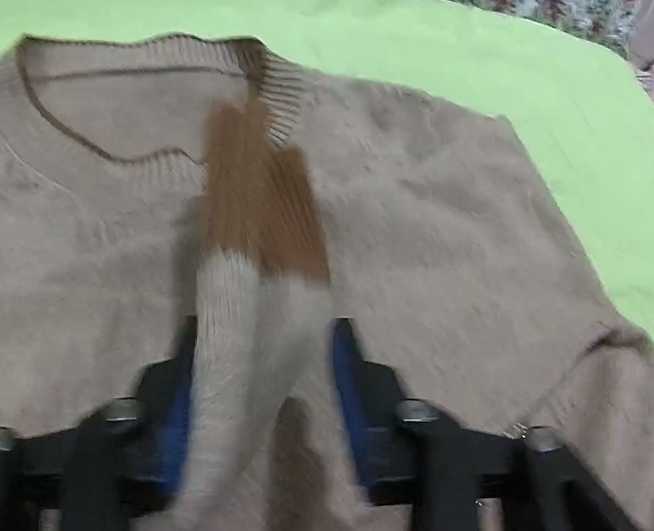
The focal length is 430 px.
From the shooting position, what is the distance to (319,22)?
30.1 cm

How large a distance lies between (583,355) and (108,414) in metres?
0.226

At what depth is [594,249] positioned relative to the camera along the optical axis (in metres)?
0.282

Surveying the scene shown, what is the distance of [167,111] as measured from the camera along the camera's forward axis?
0.663 ft

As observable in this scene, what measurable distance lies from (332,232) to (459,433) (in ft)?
0.465

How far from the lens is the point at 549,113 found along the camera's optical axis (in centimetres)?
35.6

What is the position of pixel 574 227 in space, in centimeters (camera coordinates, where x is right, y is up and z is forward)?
(18.8, 2.3, 28.7)

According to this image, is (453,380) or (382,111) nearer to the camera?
(453,380)

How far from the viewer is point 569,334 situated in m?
0.211

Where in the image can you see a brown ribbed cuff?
(257,196)

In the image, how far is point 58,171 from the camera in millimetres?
166

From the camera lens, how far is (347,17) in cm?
32.0

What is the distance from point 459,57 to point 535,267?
222 millimetres

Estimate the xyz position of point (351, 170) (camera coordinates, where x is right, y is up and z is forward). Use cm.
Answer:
(1.4, 5.2, 23.4)

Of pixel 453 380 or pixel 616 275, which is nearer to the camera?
pixel 453 380

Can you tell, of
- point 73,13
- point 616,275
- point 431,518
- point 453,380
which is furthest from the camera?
point 616,275

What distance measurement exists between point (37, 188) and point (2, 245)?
0.033 metres

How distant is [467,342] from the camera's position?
0.650 ft

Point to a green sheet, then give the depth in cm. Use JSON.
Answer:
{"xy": [627, 203], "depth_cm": 33.3}
